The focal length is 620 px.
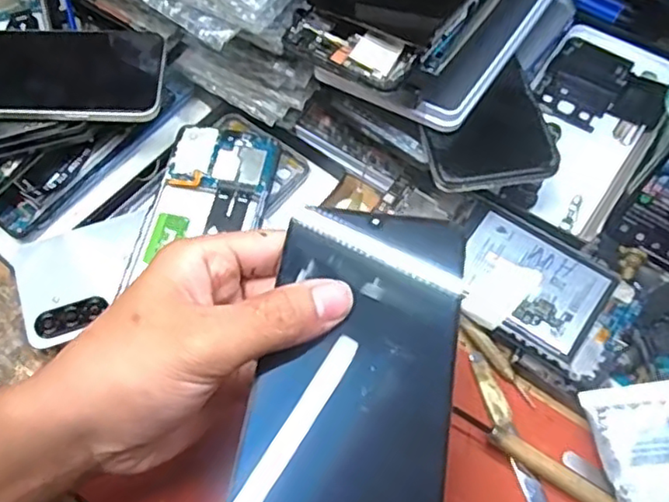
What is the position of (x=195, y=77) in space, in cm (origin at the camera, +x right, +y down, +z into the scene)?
(-9.9, -12.2, 42.5)

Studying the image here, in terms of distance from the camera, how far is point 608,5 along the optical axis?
0.472 metres

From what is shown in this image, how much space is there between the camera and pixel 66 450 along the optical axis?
230 mm

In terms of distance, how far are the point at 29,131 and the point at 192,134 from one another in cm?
10.7

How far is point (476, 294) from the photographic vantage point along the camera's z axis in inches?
15.23

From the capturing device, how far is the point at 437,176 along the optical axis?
1.241 ft

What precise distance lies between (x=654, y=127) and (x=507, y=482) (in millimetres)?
252

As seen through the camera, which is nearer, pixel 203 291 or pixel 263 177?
pixel 203 291

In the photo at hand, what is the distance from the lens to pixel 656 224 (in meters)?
0.418

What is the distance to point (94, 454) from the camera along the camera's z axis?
23.5 centimetres

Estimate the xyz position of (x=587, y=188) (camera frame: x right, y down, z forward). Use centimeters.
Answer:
(15.5, -4.0, 43.2)

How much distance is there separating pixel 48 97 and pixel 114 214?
0.279 feet

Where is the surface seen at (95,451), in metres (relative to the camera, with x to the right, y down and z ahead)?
(-0.095, 0.080, 0.234)

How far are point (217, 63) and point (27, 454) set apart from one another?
29.2 cm

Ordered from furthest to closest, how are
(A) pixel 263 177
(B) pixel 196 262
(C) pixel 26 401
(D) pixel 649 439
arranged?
(A) pixel 263 177 → (D) pixel 649 439 → (B) pixel 196 262 → (C) pixel 26 401

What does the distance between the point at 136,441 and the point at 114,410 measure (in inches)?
0.85

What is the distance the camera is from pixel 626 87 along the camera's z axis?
0.463 metres

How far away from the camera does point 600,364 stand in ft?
1.253

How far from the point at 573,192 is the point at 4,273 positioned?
0.368 meters

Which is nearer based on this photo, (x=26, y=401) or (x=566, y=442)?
(x=26, y=401)

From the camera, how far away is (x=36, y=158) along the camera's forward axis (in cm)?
37.3

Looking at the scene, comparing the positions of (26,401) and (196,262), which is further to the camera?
(196,262)

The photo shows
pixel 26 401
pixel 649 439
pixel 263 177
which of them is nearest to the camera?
pixel 26 401
